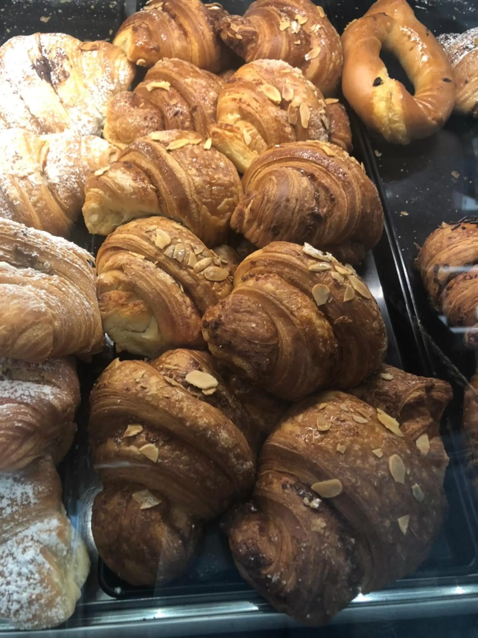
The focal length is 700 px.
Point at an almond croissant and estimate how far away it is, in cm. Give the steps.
Position in the image: (338, 504)
Opposite edges: (269, 600), (426, 380)
Apparent size = √((426 - 269)² + (600 - 380)²) = 270 px
True size ≈ 14.0 cm
Distance = focal length × true size / apparent size = 700 × 14.0 / 270 = 36.3 cm
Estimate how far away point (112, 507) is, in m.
0.369
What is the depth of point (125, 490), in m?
0.373
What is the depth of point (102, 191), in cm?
44.5
